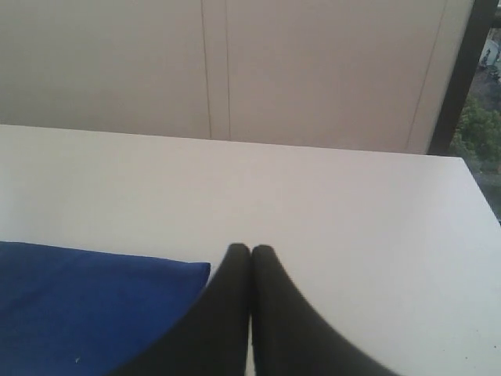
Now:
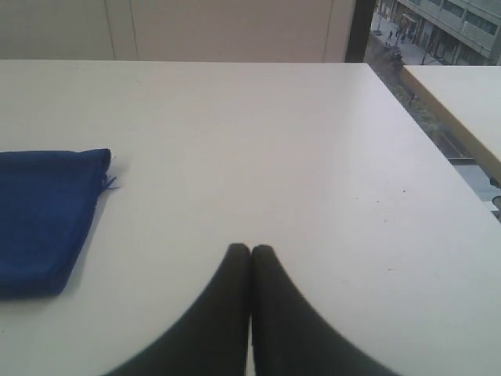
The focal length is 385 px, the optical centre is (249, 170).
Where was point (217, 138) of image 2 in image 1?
[307, 248]
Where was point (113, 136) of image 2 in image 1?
[214, 235]
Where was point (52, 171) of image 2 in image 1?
[164, 278]
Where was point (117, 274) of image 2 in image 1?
out of view
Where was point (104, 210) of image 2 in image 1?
hidden
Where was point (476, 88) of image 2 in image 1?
out of view
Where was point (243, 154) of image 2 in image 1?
[333, 274]
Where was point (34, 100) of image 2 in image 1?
[147, 183]
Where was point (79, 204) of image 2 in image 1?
hidden
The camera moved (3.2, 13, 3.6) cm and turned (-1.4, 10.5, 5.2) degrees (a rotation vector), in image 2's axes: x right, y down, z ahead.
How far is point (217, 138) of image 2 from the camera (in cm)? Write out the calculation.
Match in image 1: (307, 248)
Lens distortion: small
Corrected for the turn = (307, 248) rotated by (1.4, -10.5, -5.2) degrees = (242, 235)
Parallax in y = 235 - 138 = 97 px
Pixels from centre = 235 - 170 = 65 px
Depth = (focal length × move down - pixels from centre × move ahead) / parallax = (385 × 13 - 65 × 3.6) / 97 = (5005 - 234) / 97 = 4771 / 97 = 49.2 cm
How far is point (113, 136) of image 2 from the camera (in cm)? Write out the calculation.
Match in image 1: (214, 235)
Lens distortion: small
Corrected for the turn = (214, 235) rotated by (1.4, -10.5, -5.2) degrees = (147, 234)
Parallax in y = 234 - 136 = 98 px
Pixels from centre = 234 - 170 = 64 px
Depth = (focal length × move down - pixels from centre × move ahead) / parallax = (385 × 13 - 64 × 3.6) / 98 = (5005 - 230.4) / 98 = 4774.6 / 98 = 48.7 cm
